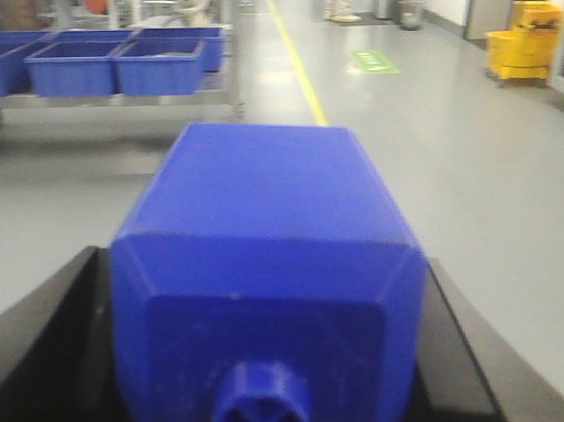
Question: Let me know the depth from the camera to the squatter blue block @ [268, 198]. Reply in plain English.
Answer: The depth is 9.2 cm.

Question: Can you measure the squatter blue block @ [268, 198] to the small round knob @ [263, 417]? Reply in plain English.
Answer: About 3.4 cm, straight-line.

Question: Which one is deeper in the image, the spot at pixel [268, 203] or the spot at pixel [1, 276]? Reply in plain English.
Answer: The spot at pixel [1, 276], by depth.

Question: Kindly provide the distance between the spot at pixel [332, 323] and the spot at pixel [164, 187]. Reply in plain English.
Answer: Around 3.9 cm, point to point.

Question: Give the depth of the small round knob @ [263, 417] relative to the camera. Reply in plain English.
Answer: Close to 7.5 cm.

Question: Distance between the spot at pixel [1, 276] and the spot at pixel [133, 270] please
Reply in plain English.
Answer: Looks like 187.7 cm.

